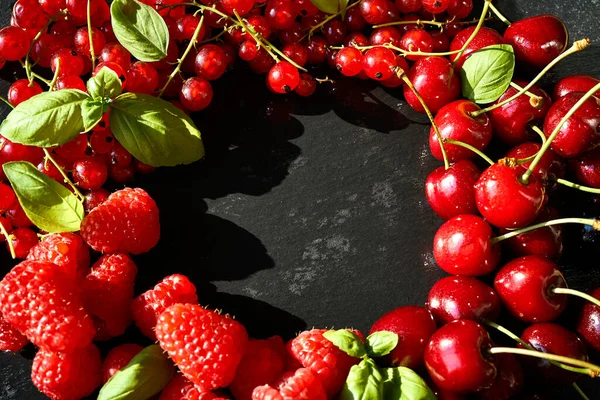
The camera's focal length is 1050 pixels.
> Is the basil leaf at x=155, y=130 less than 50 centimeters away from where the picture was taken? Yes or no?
Yes
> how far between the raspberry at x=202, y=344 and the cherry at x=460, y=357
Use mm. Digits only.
71
